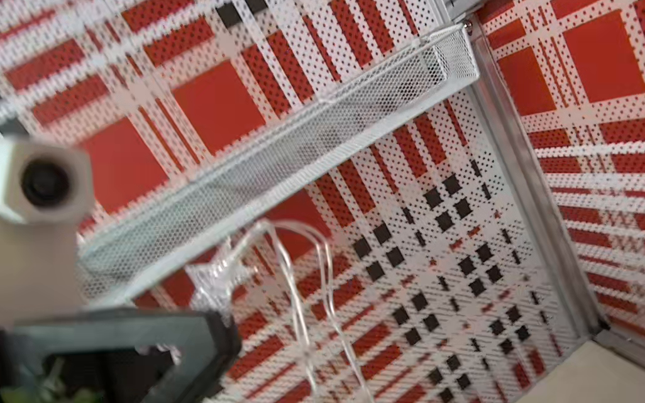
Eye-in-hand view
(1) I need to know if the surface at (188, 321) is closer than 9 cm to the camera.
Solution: Nope.
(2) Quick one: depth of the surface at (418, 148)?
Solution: 52.9 cm.
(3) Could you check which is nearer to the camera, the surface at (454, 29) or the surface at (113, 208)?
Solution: The surface at (454, 29).
